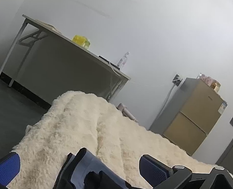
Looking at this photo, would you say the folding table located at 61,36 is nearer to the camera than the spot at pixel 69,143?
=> No.
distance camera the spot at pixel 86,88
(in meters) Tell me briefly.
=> The depth is 1.73 meters.
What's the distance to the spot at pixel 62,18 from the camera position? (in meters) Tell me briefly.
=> It's 1.67 meters away.
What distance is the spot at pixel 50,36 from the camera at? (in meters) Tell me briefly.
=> I'd estimate 1.67 meters.
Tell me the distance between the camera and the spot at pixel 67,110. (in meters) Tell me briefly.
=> It's roughly 0.51 meters from the lens.
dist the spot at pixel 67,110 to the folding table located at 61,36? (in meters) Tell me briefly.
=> 0.94 meters
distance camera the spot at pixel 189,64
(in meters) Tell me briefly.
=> Estimated at 1.78 meters.
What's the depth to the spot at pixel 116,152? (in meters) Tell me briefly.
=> Roughly 0.47 meters.
